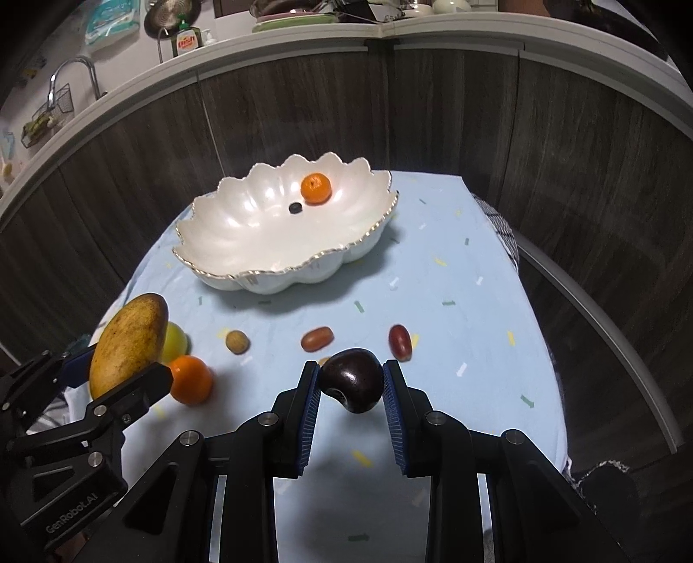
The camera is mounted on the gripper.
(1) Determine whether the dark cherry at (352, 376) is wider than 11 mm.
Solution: Yes
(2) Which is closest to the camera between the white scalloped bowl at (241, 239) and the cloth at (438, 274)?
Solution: The cloth
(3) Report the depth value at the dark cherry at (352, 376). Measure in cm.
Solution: 10.6 cm
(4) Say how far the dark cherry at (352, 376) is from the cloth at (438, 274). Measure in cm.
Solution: 20.9 cm
